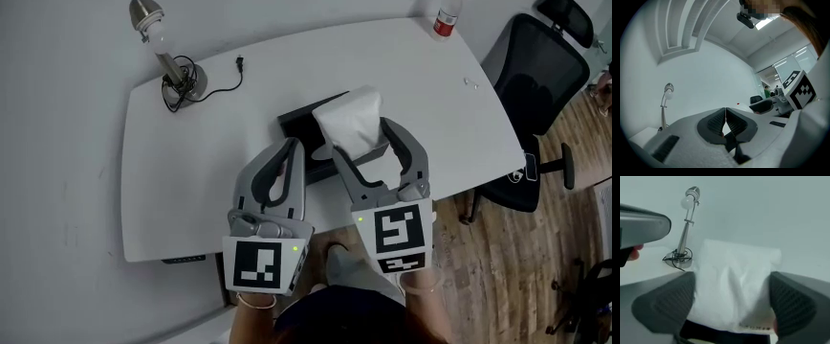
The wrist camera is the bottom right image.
<question>How far does the camera sit from point x=804, y=258 in m? Leave out the unit.</question>
<answer>0.524</answer>
<question>Order point x=704, y=237 and point x=759, y=273 by distance to the camera: which is closest?</question>
<answer>point x=759, y=273</answer>
<question>Depth to the tissue @ x=734, y=284, please. Use m. Leave out the unit.</question>
<answer>0.101</answer>
<question>Distance of point x=677, y=229 from the lens in m? Leave out the unit.</question>
<answer>0.849</answer>
<question>What depth does the camera see point x=748, y=228 at in m? Leave out the unit.</question>
<answer>0.604</answer>
<question>depth of point x=698, y=271
Use m. Leave out the unit.</question>
<answer>0.110</answer>
<question>Judging from the image, how far is the tissue @ x=734, y=284 from point x=759, y=273 in m? Leave out the unit.</question>
<answer>0.023</answer>
<question>How far off is point x=677, y=229 from point x=704, y=237 in m? Leave out the unit.</question>
<answer>0.286</answer>
